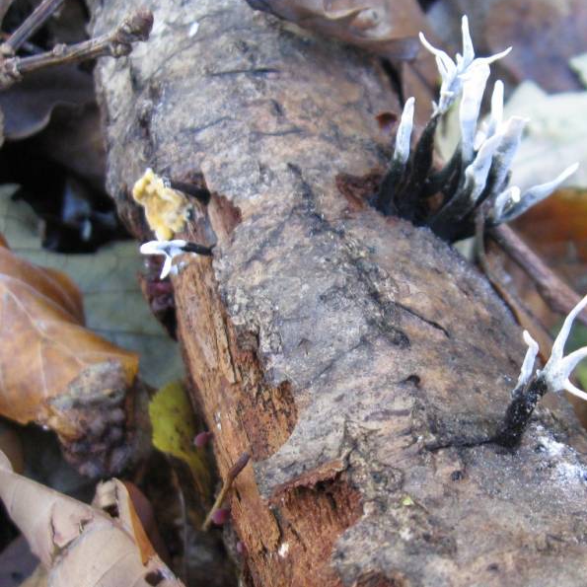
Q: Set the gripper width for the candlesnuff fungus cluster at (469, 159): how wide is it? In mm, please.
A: 38
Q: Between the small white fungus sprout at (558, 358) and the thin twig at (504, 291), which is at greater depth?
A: thin twig
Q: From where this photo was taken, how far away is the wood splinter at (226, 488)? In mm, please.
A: 202
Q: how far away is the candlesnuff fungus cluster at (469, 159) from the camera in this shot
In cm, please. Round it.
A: 21
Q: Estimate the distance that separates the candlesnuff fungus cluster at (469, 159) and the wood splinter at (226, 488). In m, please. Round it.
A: 0.07
